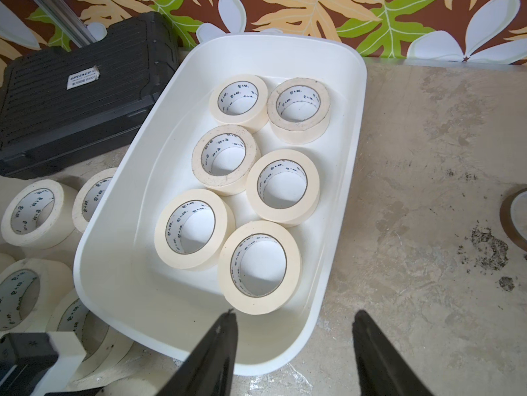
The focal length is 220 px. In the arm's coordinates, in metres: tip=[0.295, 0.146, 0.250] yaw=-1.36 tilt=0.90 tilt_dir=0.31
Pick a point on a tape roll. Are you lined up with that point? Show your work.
Tape roll: pixel (228, 136)
Where the gripper would land if it went straight down: (309, 315)
Error right in the image ≈ -0.143 m
Error up in the image ≈ 0.268 m
Image right, in the arm's axes = (cos(yaw), sin(yaw)) = (cos(-1.36), sin(-1.36)) = (0.209, -0.978)
Image up, in the arm's axes = (-sin(yaw), cos(yaw)) = (0.978, 0.209)
Move = error right × image right + error up × image up = -0.143 × (0.209, -0.978) + 0.268 × (0.978, 0.209) = (0.232, 0.196) m
Goal = tip + move = (0.295, 0.146) + (0.232, 0.196) = (0.527, 0.342) m
Length of the move = √(0.232² + 0.196²) = 0.304 m
Lined up (within 0.02 m)? 0.304 ≥ 0.02, so no
